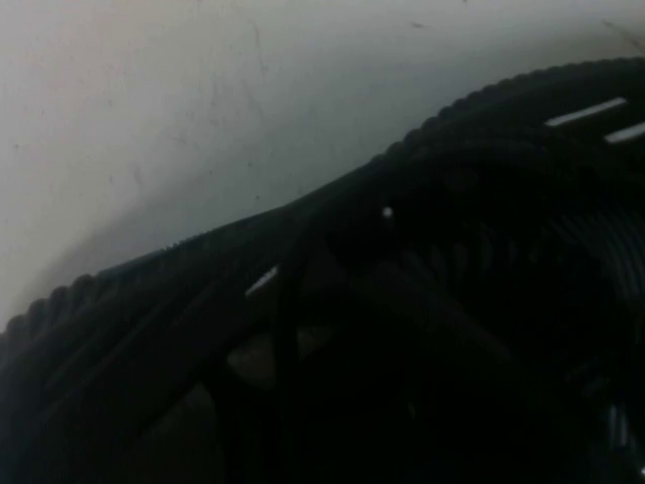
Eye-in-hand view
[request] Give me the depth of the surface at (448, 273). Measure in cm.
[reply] 15.2cm
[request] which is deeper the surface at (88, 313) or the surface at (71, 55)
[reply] the surface at (71, 55)
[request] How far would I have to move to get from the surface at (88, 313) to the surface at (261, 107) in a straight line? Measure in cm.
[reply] 8.1cm
